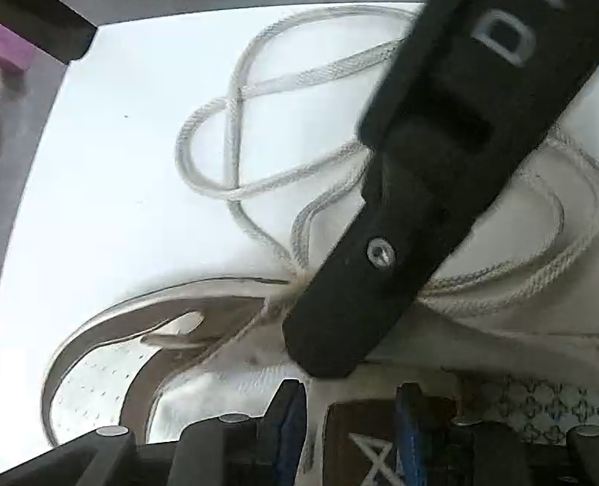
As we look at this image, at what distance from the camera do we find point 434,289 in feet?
0.701

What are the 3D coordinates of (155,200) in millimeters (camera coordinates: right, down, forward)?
(-74, -22, 280)

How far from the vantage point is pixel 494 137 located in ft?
0.256

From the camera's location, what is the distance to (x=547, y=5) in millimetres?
63

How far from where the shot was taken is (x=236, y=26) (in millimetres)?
287

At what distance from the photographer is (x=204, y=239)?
0.263 meters

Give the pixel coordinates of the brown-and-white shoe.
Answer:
(111, 368)

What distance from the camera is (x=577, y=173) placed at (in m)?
0.206

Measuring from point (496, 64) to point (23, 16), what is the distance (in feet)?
1.097

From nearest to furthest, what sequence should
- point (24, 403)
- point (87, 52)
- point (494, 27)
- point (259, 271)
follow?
point (494, 27) → point (259, 271) → point (24, 403) → point (87, 52)

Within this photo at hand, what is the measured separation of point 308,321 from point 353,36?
184 millimetres

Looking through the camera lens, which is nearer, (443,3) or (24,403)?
(443,3)

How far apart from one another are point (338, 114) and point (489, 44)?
0.597 ft

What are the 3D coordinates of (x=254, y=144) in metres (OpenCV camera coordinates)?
(-0.022, -0.047, 0.264)

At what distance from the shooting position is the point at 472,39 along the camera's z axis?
0.236 feet

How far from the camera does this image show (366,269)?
10.2cm

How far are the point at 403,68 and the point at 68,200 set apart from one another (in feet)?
0.902

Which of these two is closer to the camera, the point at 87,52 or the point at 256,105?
the point at 256,105
